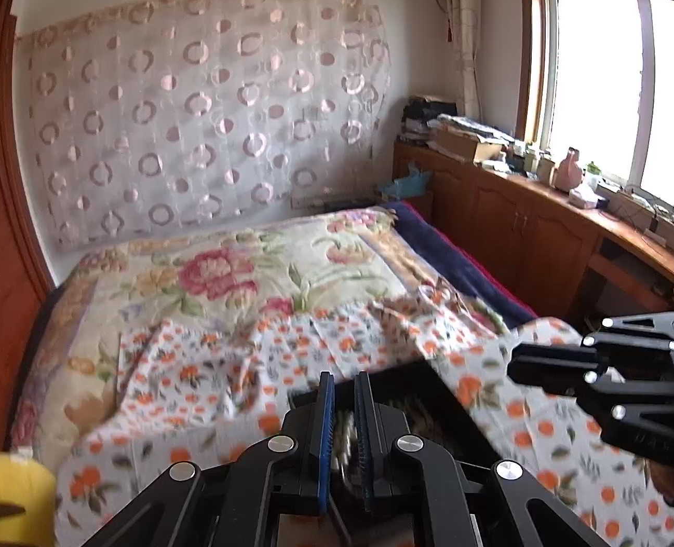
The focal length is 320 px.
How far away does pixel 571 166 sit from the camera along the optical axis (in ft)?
3.837

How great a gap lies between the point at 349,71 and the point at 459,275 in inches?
59.49

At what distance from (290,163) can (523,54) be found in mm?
1645

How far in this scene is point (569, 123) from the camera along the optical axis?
1.361 meters

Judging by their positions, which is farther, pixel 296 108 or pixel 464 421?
pixel 296 108

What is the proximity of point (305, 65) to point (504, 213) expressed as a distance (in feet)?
4.623

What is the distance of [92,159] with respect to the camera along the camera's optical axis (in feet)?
4.503

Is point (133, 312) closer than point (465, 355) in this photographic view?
No

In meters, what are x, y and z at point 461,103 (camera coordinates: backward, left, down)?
(-1.772, -0.802, -1.139)

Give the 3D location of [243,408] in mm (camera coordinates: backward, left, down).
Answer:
(-570, 186, 261)

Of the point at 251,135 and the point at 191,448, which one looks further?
the point at 251,135

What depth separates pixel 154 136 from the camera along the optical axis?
4.920ft

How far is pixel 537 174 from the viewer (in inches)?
57.38

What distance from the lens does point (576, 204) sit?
3.568 feet

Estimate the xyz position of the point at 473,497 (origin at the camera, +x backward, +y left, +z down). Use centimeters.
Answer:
(-5.8, -3.3, 5.4)

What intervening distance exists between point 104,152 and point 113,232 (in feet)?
1.670

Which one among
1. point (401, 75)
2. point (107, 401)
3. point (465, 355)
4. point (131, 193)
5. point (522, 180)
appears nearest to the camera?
point (465, 355)

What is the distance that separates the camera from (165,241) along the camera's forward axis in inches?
46.63

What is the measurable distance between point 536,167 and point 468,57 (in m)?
0.860

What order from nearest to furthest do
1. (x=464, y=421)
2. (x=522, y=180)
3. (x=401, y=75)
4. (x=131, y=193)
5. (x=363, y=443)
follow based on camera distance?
(x=363, y=443) < (x=464, y=421) < (x=522, y=180) < (x=131, y=193) < (x=401, y=75)

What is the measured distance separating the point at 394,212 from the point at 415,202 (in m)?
0.504

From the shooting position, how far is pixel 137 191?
5.250 feet

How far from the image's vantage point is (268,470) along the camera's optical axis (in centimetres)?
6.5
